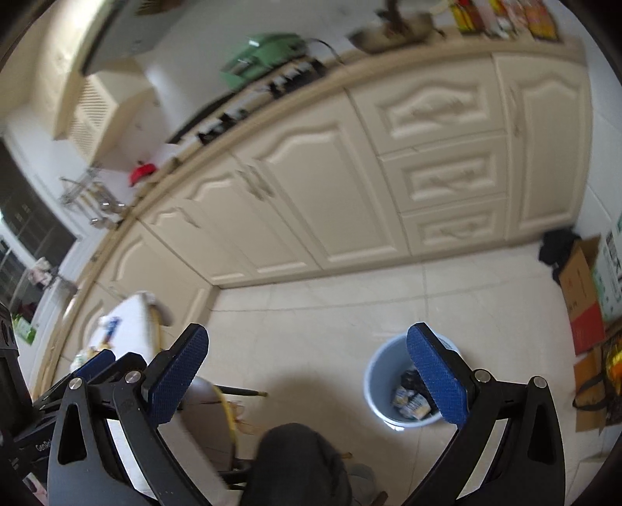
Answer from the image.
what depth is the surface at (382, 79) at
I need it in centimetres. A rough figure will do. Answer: 45 centimetres.
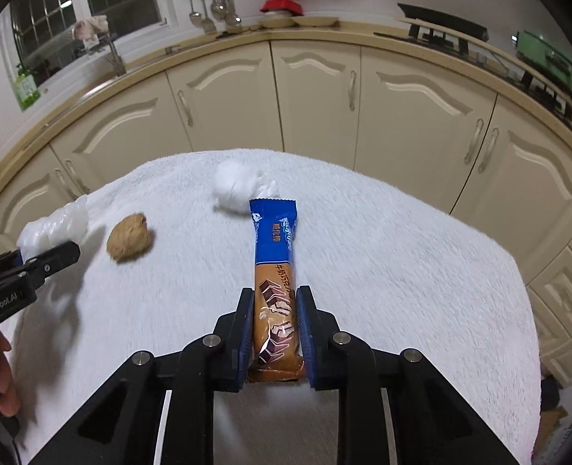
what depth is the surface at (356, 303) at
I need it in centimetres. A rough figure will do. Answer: 12 centimetres.
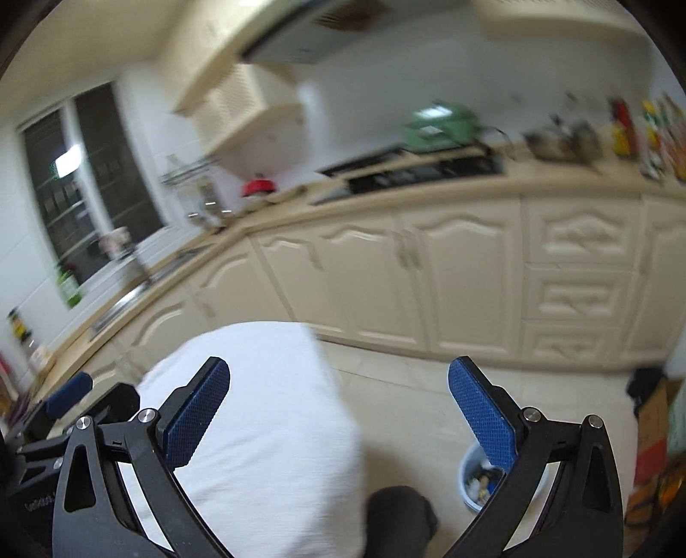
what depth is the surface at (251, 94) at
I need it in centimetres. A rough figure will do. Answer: 111 centimetres.
